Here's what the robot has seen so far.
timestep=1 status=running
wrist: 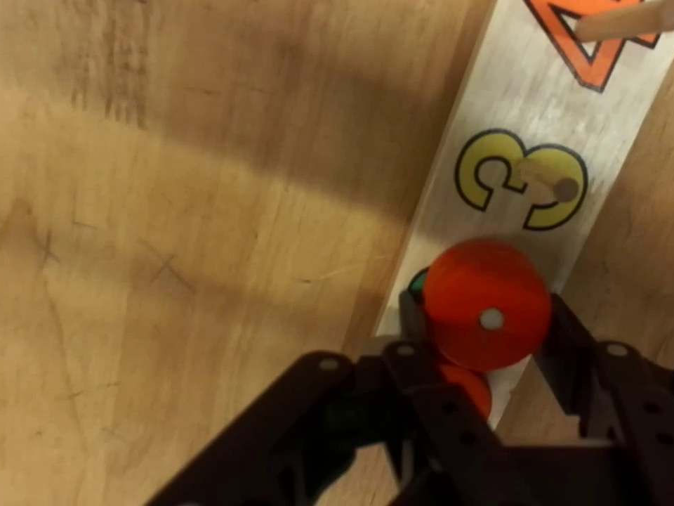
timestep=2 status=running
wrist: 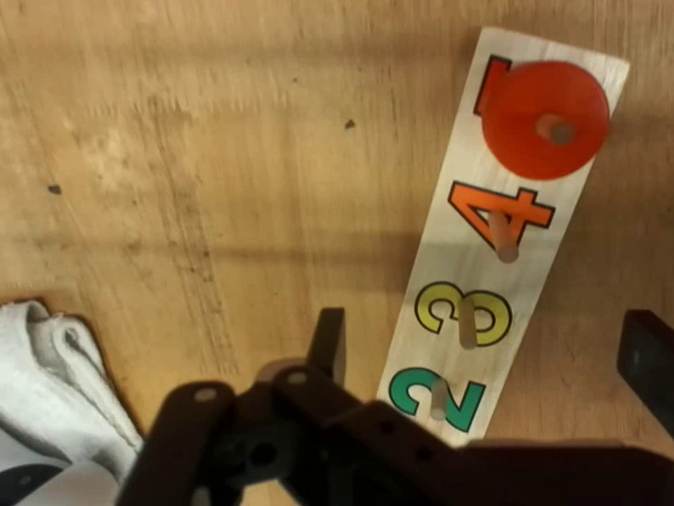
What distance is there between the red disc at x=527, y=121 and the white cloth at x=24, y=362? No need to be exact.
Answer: About 26 centimeters.
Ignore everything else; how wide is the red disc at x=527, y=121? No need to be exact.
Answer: About 4 centimeters.
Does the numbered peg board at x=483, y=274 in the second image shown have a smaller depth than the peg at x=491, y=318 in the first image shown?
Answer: No.
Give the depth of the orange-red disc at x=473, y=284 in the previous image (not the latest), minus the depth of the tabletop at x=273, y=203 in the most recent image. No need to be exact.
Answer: -8 centimeters.
